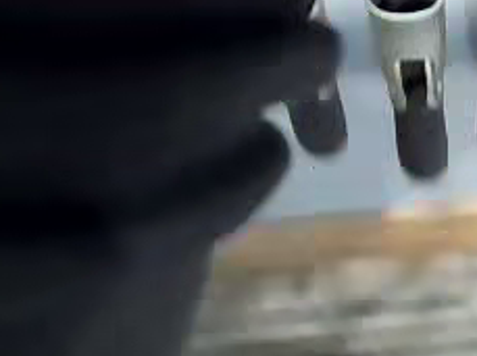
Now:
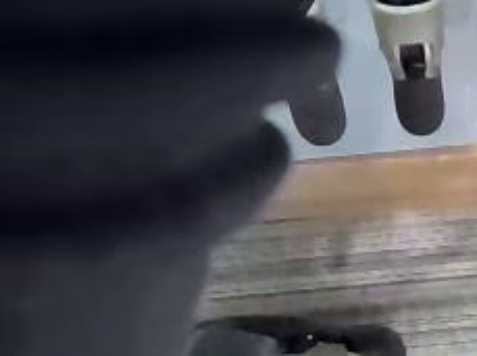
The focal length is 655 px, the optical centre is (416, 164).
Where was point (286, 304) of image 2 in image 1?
[267, 355]
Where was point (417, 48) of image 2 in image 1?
moved
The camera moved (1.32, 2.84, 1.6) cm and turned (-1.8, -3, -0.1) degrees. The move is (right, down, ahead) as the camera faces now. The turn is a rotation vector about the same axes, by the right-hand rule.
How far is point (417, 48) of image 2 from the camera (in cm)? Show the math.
In image 1: it moved, so can't triangulate
Depth by eye ≈ 17.2 cm
